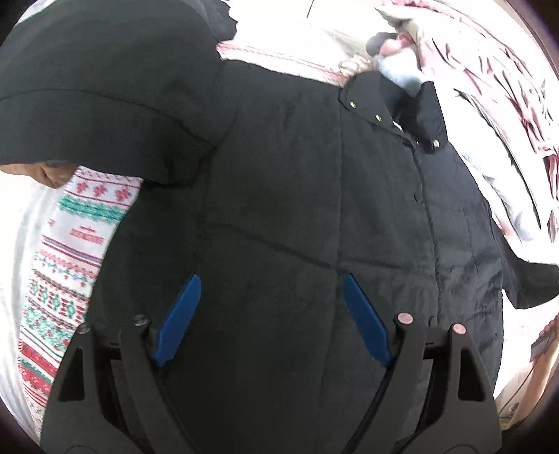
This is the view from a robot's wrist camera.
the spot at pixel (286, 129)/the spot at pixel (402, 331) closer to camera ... the spot at pixel (402, 331)
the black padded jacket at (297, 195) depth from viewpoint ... 18.1 cm
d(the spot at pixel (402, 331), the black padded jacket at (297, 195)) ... 13.8 cm
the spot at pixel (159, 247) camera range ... 14.1 cm
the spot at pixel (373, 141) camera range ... 23.0 cm
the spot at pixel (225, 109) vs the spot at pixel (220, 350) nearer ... the spot at pixel (220, 350)
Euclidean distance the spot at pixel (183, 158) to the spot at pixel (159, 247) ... 7.5 cm
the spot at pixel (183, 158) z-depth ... 16.3 cm
